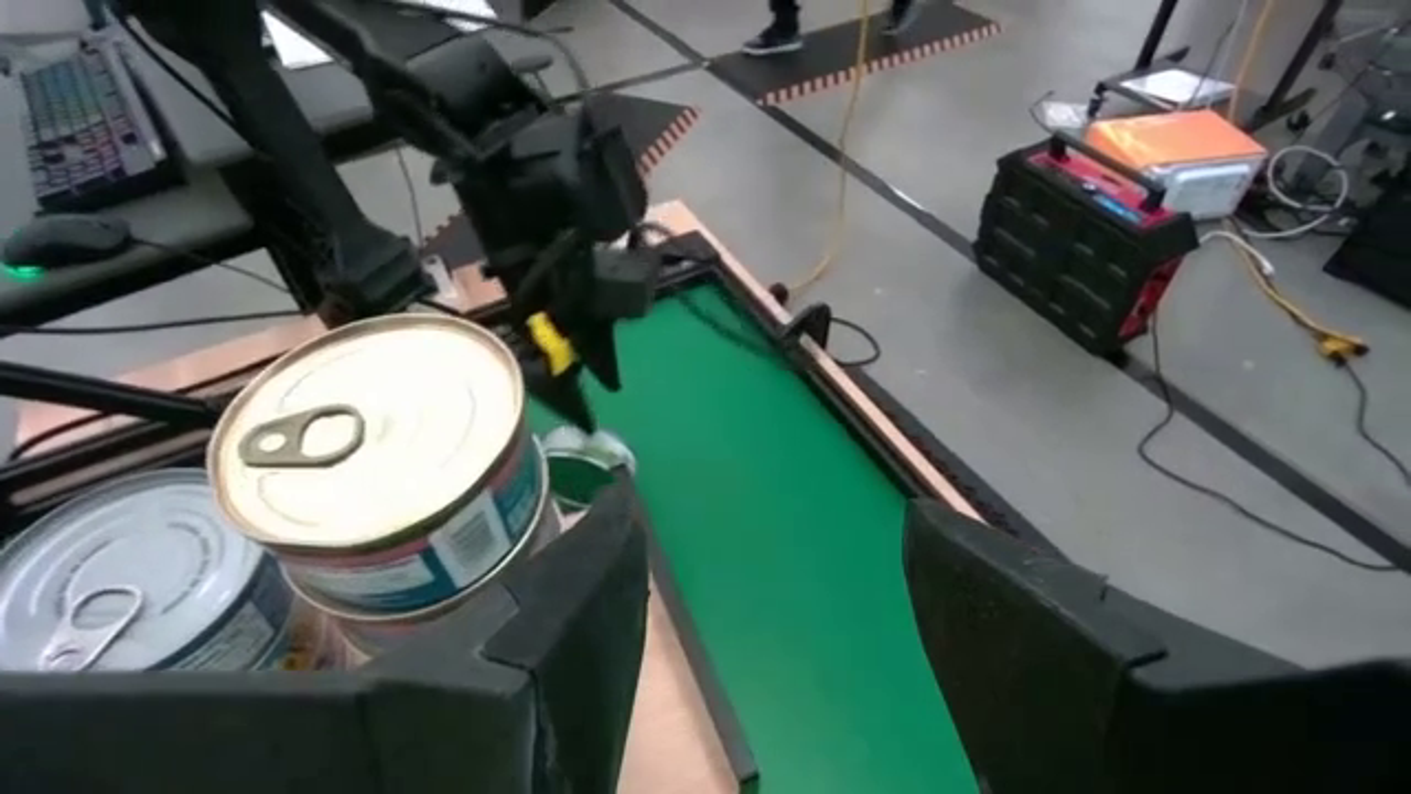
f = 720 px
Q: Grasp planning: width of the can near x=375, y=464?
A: roughly 77 millimeters
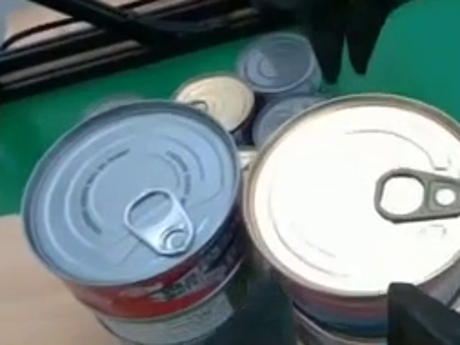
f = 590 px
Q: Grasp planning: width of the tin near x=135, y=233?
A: roughly 82 millimeters
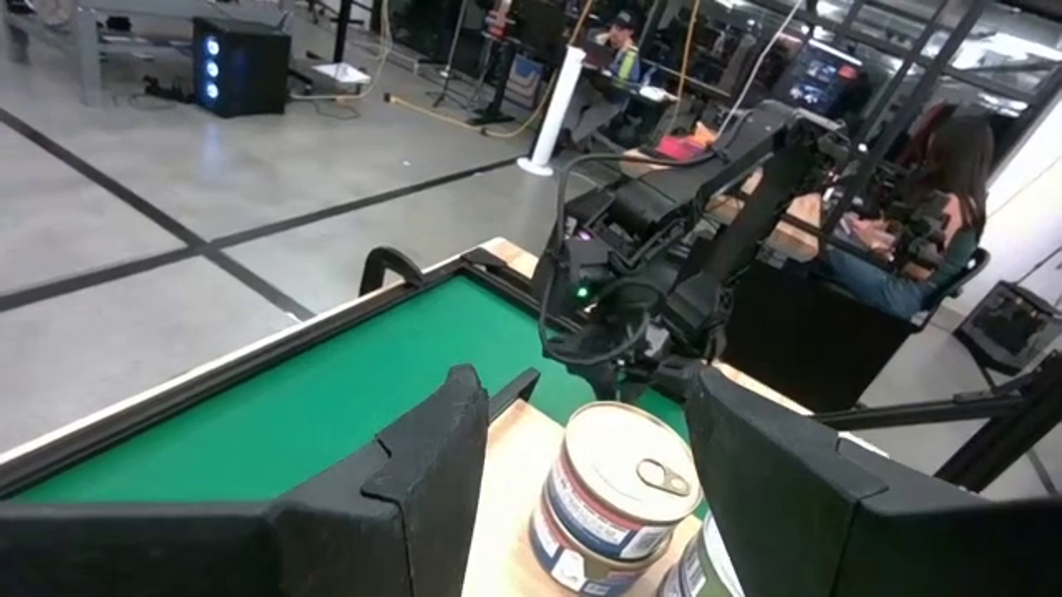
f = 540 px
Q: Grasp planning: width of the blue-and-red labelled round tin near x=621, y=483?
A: roughly 77 millimeters
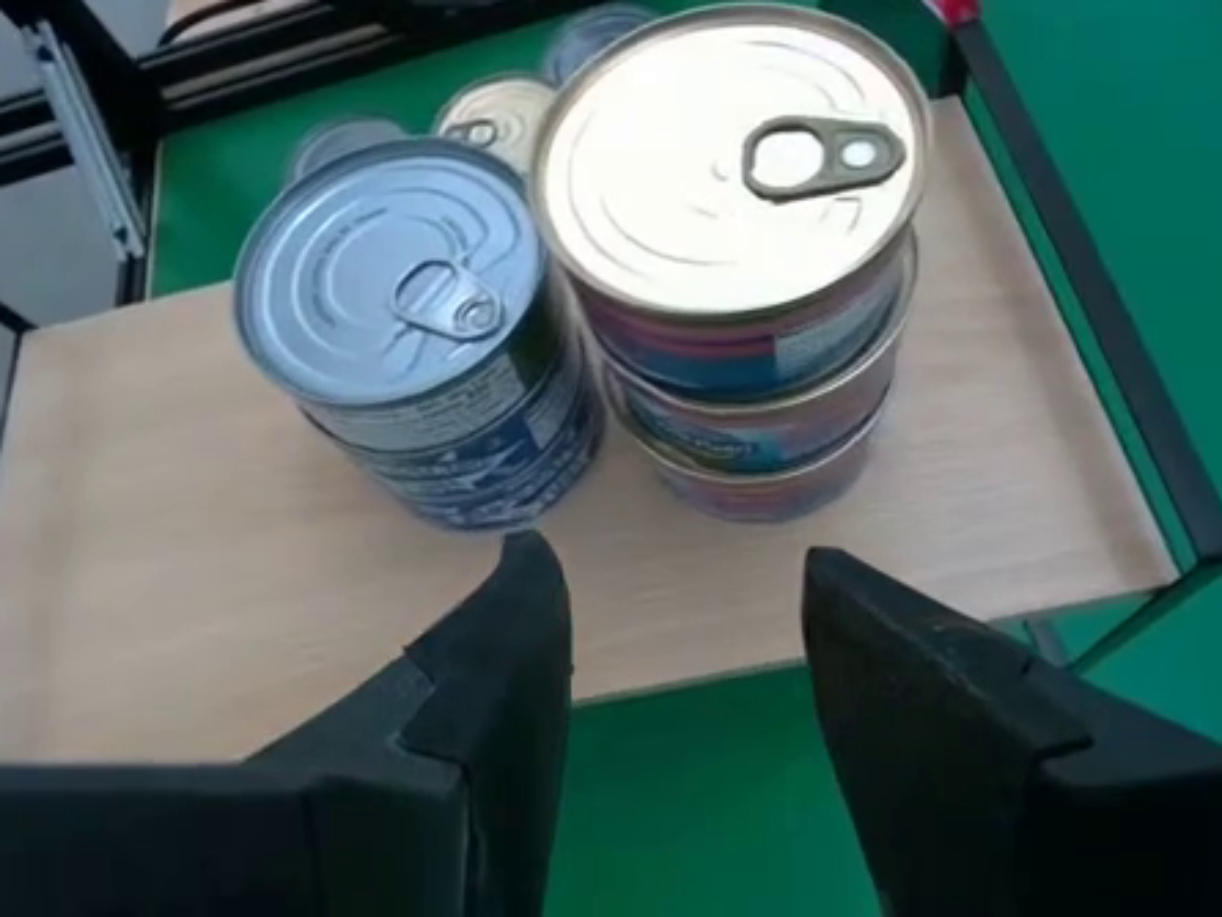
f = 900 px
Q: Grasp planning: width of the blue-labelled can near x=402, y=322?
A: roughly 70 millimeters
